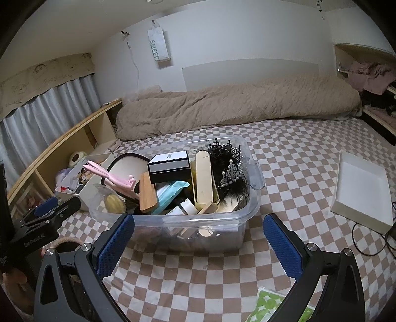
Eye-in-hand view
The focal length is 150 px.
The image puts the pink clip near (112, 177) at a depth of 309 mm.
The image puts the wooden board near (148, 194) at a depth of 330 mm.
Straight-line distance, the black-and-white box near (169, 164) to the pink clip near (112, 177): 140 mm.
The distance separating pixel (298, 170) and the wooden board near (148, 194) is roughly 526 mm.
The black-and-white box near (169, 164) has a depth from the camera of 333 mm.
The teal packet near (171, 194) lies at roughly 325 mm from the camera.
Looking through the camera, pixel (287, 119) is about 812 mm away.
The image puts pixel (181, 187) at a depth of 330 mm.
